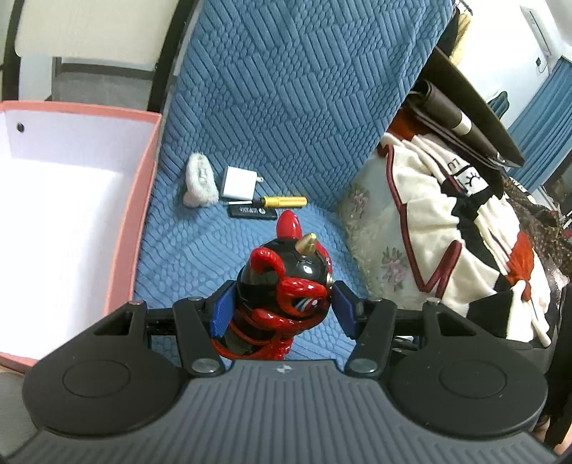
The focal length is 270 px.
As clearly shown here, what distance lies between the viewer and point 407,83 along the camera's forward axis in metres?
0.380

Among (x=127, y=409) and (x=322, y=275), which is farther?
(x=322, y=275)

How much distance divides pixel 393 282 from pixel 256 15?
0.460 m

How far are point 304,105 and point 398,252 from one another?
0.941 ft

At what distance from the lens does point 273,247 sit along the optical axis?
13.7cm

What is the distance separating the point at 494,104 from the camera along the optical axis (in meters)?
1.943

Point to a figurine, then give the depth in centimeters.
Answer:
(282, 293), 11.8 centimeters

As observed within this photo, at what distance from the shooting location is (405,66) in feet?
1.171

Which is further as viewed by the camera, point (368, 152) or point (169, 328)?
point (368, 152)

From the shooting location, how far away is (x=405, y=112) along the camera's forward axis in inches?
20.35

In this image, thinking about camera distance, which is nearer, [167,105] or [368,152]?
[167,105]

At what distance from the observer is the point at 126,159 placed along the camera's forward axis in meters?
0.368

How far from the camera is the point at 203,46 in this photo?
29.3 centimetres

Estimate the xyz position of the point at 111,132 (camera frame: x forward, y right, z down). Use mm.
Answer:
(327, -267, -142)

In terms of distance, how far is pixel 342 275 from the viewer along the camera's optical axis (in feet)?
1.501

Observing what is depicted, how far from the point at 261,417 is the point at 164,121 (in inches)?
17.05

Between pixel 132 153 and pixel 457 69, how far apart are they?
705 millimetres

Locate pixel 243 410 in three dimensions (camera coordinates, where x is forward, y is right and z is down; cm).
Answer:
(4.5, -0.9, 3.9)
